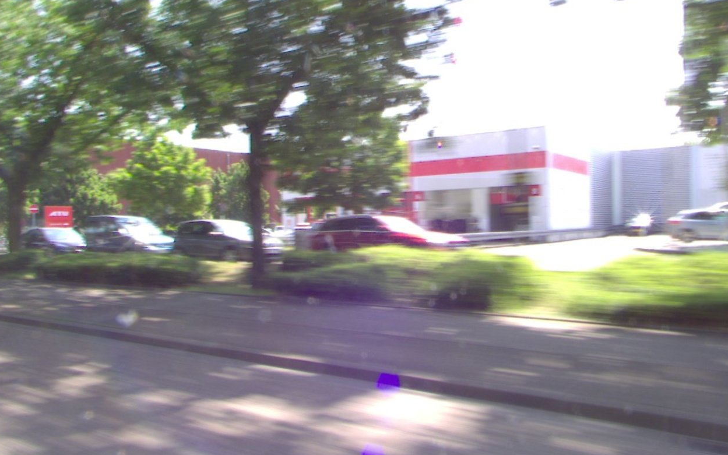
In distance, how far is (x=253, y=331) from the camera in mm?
8113

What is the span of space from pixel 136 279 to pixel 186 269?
1507 mm

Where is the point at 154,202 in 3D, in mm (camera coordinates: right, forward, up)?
(-11966, 34163, 1371)

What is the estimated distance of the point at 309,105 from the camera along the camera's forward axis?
1164 centimetres

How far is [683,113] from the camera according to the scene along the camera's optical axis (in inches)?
821

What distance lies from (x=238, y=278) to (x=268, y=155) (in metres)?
3.62

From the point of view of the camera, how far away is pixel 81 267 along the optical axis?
15.3m

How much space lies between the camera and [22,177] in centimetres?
1981

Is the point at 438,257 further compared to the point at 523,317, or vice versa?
the point at 438,257

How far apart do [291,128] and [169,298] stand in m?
4.21

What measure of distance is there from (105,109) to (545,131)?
25310mm

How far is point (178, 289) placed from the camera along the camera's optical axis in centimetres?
1285

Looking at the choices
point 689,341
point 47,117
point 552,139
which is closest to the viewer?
point 689,341

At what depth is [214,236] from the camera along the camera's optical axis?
18403 millimetres

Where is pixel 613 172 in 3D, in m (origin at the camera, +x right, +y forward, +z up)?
(21.76, 48.11, 4.58)

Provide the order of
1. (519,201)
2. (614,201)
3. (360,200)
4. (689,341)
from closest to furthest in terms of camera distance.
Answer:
(689,341) → (519,201) → (360,200) → (614,201)

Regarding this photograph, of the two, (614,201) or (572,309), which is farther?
(614,201)

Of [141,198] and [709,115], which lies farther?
[141,198]

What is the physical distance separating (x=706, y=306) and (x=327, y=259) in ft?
29.0

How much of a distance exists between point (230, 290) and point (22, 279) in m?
7.99

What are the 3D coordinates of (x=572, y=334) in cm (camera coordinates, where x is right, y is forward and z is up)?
(260, 691, -128)

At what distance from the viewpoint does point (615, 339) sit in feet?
21.4

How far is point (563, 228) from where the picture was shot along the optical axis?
37.2m
